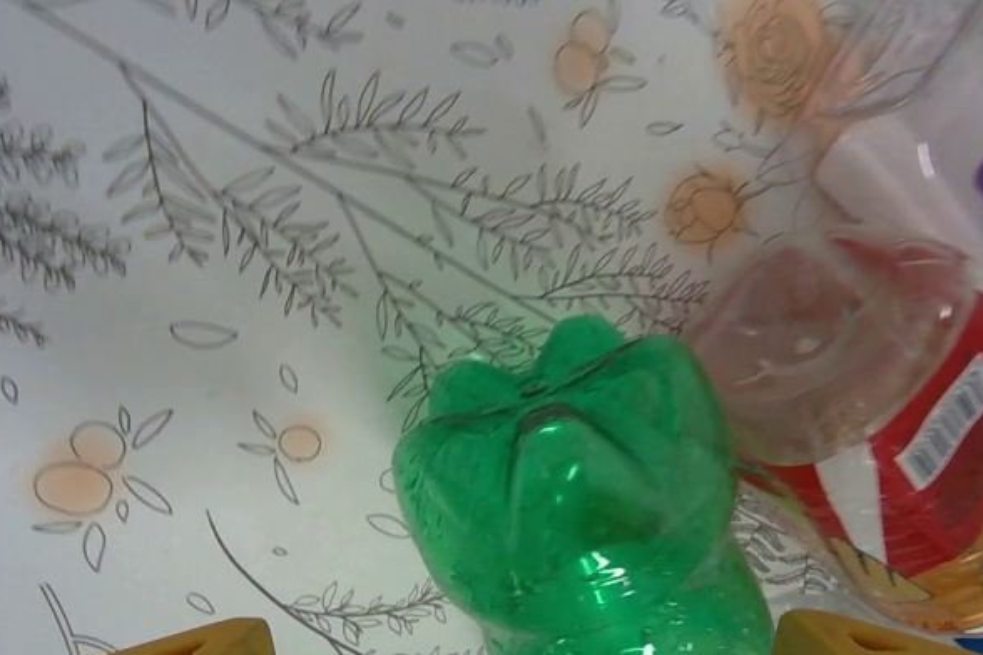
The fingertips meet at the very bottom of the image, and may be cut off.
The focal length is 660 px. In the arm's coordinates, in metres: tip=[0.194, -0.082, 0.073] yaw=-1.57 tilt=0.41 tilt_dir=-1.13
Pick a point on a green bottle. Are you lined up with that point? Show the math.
Green bottle: at (567, 485)
Spot straight below the gripper: (488, 592)
Offset right in the picture ≈ 0.012 m
Offset up in the picture ≈ 0.018 m
Picture right, in the arm's axes = (cos(yaw), sin(yaw)) = (cos(-1.57), sin(-1.57)) = (0.001, -1.000)
Picture up, in the arm's axes = (-sin(yaw), cos(yaw)) = (1.000, 0.001)
Move = offset right × picture right + offset up × picture up = 0.012 × (0.001, -1.000) + 0.018 × (1.000, 0.001) = (0.018, -0.012) m
Goal = tip + move = (0.194, -0.082) + (0.018, -0.012) = (0.212, -0.094) m
Length of the move = √(0.018² + (-0.012)²) = 0.022 m
Lined up (within 0.02 m)? 0.022 ≥ 0.02, so no
